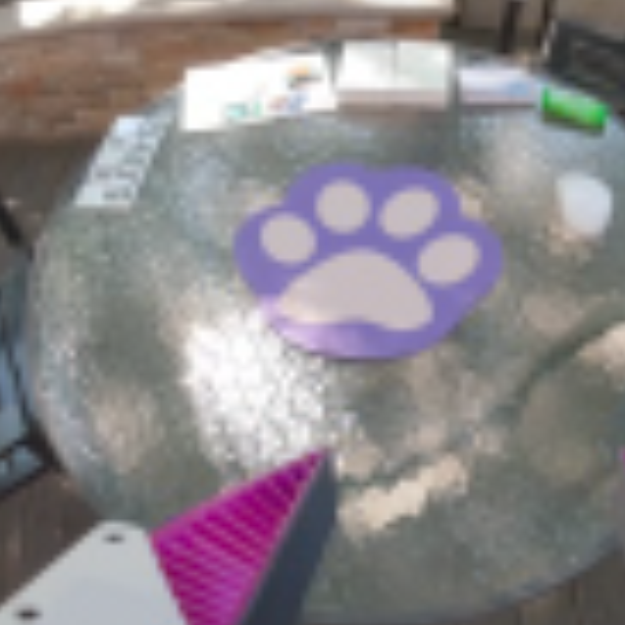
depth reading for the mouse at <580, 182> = 598mm.
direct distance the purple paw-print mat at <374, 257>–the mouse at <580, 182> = 243mm.
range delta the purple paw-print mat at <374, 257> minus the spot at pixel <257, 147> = -120mm.
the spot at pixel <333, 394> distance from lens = 531mm.
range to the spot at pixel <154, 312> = 599mm.
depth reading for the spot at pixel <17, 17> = 1691mm.
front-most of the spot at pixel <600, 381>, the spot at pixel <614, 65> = The spot at pixel <600, 381>.
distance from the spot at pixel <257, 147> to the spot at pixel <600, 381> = 485mm.
